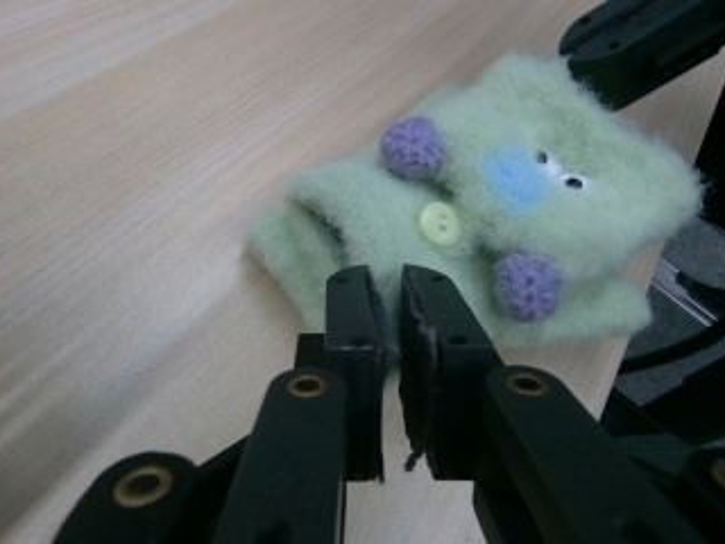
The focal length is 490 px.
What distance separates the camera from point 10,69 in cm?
14.4

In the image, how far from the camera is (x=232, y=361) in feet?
0.41

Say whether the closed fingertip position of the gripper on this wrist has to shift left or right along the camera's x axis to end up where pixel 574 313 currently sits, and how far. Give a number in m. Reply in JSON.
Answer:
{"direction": "right", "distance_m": 0.049}

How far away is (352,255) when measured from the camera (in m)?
0.10

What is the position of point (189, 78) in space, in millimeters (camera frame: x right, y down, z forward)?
(-59, -66, 165)

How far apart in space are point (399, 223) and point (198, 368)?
6.4 centimetres

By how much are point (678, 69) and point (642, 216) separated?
55 mm

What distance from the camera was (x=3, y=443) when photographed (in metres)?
0.10

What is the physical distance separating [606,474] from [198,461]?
3.67 inches

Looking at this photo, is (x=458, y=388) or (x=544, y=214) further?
(x=544, y=214)

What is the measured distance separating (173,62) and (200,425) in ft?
0.40

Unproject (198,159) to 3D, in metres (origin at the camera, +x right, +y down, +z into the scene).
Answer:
(-0.051, -0.035, 0.151)

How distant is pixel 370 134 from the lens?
181 mm

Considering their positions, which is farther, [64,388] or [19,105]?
[19,105]

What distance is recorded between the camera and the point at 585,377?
0.532ft

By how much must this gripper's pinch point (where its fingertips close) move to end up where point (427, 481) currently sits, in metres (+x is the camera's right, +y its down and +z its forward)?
(0.011, 0.047, 0.015)

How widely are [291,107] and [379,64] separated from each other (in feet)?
0.16

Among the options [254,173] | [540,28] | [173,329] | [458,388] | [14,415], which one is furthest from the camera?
[540,28]

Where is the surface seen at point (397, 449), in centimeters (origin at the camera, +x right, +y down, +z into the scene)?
(0.9, 4.5, 12.6)

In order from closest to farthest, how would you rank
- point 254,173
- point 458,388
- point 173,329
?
point 458,388 → point 173,329 → point 254,173

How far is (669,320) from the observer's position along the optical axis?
2.964 feet

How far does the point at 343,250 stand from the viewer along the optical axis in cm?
10.2

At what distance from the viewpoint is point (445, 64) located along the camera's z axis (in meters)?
0.21

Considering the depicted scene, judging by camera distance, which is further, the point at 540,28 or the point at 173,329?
the point at 540,28

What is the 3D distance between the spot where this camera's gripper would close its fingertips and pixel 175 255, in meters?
0.06

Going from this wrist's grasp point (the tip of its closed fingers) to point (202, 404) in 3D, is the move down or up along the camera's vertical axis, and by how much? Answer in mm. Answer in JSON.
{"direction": "down", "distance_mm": 25}

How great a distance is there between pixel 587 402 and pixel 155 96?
0.558 feet
